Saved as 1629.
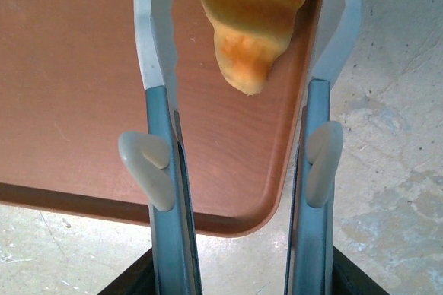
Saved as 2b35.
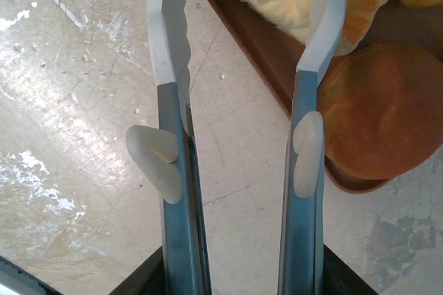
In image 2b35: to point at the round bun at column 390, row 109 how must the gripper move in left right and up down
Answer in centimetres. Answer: Right 8.6 centimetres / up 1.7 centimetres.
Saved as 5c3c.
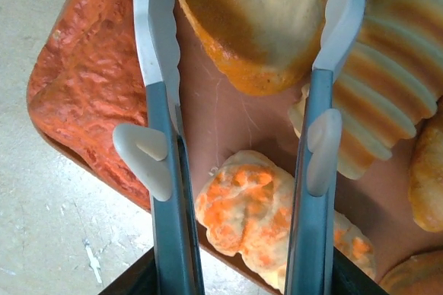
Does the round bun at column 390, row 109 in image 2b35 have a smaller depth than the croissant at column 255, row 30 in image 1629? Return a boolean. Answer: False
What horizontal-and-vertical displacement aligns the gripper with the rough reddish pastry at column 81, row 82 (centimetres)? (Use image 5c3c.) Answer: Left 8.4 centimetres / up 3.6 centimetres.
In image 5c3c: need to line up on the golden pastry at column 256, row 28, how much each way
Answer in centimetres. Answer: Right 0.6 centimetres / up 6.3 centimetres.
